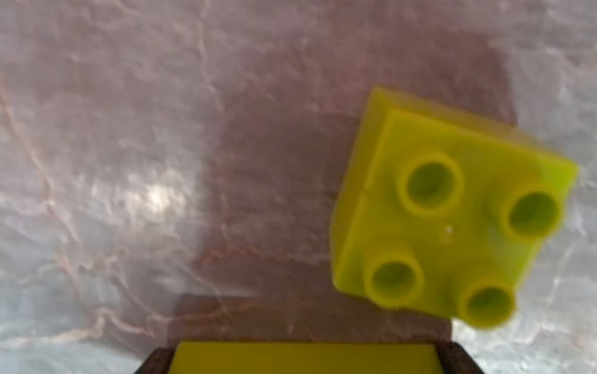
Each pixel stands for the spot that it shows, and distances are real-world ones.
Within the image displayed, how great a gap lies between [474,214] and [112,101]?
0.230ft

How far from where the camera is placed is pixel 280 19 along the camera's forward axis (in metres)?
0.069

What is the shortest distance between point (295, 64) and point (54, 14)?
0.151ft

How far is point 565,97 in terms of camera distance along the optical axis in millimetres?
73

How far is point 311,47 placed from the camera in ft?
0.233

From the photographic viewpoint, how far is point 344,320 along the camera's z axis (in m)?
0.096

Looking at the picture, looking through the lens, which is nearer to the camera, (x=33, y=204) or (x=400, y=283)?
(x=400, y=283)

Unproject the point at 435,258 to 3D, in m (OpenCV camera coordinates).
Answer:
(0.023, 0.011, 0.065)

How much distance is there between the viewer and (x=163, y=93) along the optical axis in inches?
2.98

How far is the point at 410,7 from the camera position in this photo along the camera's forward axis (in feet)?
0.221

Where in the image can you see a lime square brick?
(449, 211)

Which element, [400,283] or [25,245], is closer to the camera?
[400,283]

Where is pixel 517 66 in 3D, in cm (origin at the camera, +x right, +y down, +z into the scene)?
(4.2, -2.2, 7.1)

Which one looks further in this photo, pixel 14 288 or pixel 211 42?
pixel 14 288

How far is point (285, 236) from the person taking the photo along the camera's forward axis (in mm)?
87

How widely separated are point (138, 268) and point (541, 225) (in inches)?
3.27

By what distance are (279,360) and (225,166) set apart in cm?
4.4

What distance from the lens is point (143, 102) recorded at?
7.6 cm
